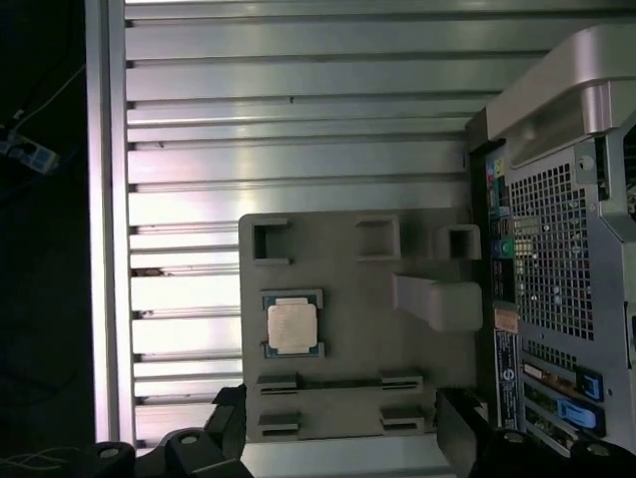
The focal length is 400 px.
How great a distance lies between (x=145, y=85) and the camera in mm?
374

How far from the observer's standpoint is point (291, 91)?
378mm

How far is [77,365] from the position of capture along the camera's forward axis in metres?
1.15

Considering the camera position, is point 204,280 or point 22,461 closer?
point 204,280

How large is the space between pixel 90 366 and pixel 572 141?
129.8 cm

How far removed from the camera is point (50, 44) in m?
1.18

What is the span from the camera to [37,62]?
118.0 cm

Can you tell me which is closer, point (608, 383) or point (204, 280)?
point (608, 383)

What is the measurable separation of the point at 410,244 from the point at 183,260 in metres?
0.21

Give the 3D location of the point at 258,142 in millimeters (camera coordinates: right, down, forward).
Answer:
(-56, -91, 376)

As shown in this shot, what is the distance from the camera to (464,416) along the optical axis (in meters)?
0.11

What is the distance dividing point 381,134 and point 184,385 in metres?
0.30

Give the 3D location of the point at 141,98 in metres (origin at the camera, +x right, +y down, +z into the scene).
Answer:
(-0.167, -0.132, 0.373)

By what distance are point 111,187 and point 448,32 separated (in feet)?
1.17

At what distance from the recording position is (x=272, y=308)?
34.8 centimetres

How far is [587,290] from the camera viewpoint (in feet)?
0.78

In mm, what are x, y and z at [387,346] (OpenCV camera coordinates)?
(64, 99, 365)

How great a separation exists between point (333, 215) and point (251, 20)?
204 mm

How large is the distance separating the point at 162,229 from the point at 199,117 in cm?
11.2

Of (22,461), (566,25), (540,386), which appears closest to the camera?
(540,386)

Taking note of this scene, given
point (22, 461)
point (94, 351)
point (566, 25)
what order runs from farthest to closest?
point (22, 461), point (566, 25), point (94, 351)

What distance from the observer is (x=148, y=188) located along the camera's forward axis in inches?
14.66

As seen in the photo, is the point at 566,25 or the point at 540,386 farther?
the point at 566,25
